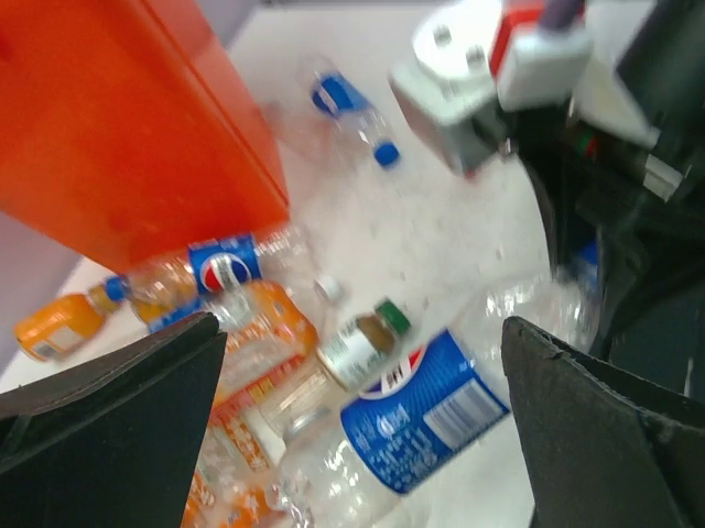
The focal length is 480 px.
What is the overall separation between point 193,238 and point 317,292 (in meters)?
0.177

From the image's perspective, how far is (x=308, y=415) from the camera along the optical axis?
449 mm

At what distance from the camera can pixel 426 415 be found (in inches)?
9.15

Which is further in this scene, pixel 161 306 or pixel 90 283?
pixel 90 283

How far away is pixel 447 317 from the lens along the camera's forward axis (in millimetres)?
498

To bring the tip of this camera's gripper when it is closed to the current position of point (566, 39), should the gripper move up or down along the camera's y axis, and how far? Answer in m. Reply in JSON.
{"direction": "up", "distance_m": 0.075}

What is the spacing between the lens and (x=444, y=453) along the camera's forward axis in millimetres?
238

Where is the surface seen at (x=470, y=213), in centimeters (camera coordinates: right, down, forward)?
(13.8, -5.8, 54.9)

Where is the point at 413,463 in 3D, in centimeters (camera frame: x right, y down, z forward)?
(3.1, 10.0, 23.6)

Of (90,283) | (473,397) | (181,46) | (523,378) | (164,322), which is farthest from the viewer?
(90,283)

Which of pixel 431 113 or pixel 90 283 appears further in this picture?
pixel 90 283

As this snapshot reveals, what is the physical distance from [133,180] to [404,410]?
1.270ft

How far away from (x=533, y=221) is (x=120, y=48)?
422mm

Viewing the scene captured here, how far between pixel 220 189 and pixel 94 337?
296 mm

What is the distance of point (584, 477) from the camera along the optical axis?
0.087m

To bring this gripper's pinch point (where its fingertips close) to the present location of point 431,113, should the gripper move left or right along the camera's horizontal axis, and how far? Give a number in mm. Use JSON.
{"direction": "right", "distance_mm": 21}

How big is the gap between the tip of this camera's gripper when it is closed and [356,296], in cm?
39.9

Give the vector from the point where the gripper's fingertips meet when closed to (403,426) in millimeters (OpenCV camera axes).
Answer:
(23, 62, 85)

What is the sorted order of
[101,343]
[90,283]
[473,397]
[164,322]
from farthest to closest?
1. [90,283]
2. [101,343]
3. [164,322]
4. [473,397]

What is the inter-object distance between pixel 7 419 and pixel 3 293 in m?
0.746

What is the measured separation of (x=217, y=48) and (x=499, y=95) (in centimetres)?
54.0

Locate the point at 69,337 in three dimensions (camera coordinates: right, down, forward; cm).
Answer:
(-36.4, 9.5, 62.8)

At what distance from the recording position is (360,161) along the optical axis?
2.107ft

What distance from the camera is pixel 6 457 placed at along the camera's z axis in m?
0.065

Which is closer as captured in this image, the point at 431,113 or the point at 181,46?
the point at 431,113

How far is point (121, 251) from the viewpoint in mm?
576

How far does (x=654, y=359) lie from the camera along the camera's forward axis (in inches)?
16.12
